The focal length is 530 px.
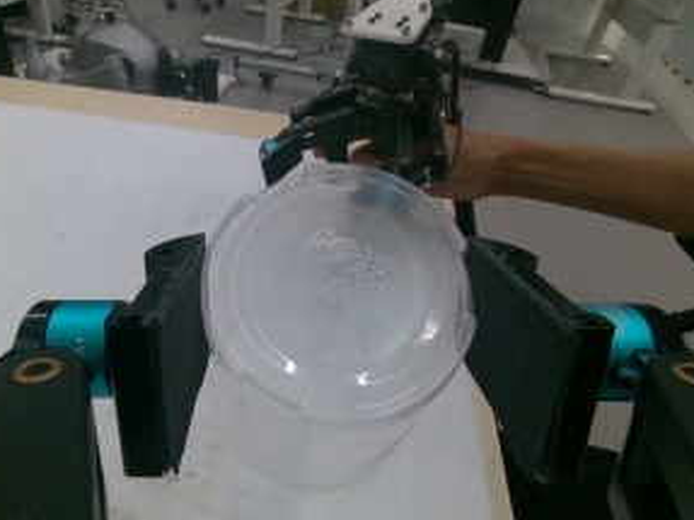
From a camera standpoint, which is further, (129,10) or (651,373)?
(129,10)

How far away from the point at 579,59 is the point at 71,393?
3.756 metres

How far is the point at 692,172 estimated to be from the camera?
1.366 feet

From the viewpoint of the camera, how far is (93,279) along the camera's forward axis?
0.355 metres

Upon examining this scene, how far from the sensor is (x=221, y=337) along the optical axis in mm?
93

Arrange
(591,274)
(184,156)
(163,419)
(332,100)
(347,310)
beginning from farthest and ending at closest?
(591,274)
(184,156)
(332,100)
(347,310)
(163,419)

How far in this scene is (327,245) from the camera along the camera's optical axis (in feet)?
0.364

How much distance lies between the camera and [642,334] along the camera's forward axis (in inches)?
3.35

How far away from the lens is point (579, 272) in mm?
1714

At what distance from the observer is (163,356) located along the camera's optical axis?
0.075m

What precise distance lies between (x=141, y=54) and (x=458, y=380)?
1.886 metres

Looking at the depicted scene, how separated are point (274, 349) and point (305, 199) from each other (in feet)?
0.129

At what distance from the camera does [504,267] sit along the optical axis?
0.098 metres

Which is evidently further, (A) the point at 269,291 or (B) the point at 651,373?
(A) the point at 269,291

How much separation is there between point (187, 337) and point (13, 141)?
513mm

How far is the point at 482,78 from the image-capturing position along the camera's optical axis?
287.5 centimetres

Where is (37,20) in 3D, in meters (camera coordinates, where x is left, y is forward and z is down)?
(1.462, 2.342, -1.136)

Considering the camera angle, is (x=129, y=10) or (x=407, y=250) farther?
(x=129, y=10)

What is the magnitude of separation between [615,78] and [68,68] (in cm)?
285.9

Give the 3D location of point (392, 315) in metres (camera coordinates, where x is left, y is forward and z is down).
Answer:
(-0.008, 0.101, 0.011)

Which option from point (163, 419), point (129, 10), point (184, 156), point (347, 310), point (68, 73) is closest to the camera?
point (163, 419)

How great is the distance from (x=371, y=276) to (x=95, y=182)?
0.421 m

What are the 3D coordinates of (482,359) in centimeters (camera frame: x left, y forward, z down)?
(-2.5, 10.2, 1.9)
